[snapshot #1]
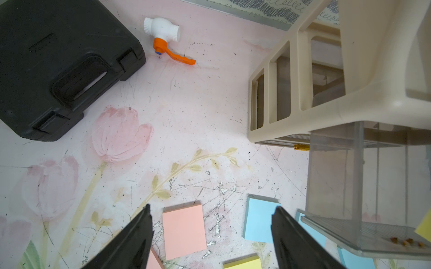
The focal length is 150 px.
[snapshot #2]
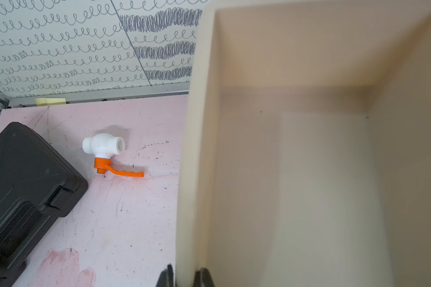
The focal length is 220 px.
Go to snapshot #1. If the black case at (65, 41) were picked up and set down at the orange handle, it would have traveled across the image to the right.
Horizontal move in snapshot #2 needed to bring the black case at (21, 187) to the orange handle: right.
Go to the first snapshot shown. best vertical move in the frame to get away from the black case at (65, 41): down
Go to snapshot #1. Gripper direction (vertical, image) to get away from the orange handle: down.
